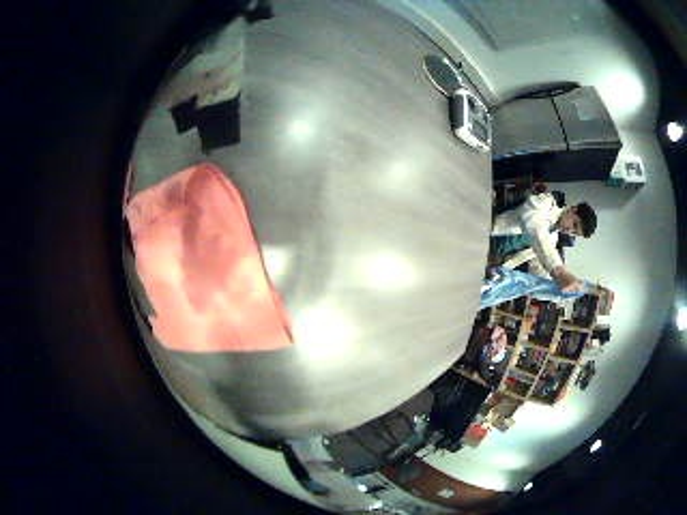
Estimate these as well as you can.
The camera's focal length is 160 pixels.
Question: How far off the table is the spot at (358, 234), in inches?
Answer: 0.0 inches

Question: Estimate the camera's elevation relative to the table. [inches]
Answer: 8.5 inches

